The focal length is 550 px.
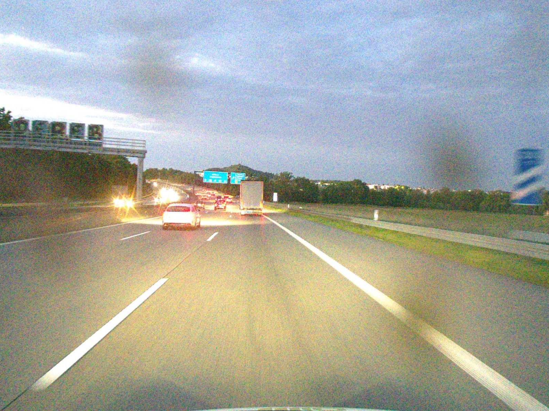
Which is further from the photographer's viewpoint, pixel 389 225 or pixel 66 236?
pixel 389 225

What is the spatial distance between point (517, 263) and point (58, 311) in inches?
392

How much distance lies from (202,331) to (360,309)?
259 cm

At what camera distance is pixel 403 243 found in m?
21.4

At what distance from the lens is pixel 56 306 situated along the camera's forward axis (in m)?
7.98

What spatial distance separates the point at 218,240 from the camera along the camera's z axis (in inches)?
867

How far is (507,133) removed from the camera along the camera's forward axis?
1407 cm

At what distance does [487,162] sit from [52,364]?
13.5m

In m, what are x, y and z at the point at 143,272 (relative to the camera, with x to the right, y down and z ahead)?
(-2.84, 1.38, 12.03)

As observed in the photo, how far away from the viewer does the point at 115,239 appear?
22.1 m

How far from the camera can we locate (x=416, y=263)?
47.6 ft

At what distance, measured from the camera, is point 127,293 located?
30.0 ft

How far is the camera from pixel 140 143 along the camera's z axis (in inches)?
2274

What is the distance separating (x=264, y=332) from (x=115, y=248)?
12.4 m

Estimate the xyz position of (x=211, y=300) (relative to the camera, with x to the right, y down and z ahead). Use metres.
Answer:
(-1.00, 1.43, 8.73)

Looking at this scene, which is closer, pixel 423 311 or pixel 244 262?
pixel 423 311

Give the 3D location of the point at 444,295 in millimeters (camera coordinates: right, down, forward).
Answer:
(2879, 1452, 9398)

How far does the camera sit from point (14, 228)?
2211 centimetres

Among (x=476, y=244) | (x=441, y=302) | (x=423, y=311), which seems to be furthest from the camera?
(x=476, y=244)

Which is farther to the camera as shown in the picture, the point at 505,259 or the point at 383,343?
the point at 505,259

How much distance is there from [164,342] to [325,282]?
5298 millimetres

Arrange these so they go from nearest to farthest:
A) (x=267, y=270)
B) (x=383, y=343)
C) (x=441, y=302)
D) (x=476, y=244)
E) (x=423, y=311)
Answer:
(x=383, y=343), (x=423, y=311), (x=441, y=302), (x=267, y=270), (x=476, y=244)

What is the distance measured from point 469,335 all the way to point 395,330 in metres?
0.85
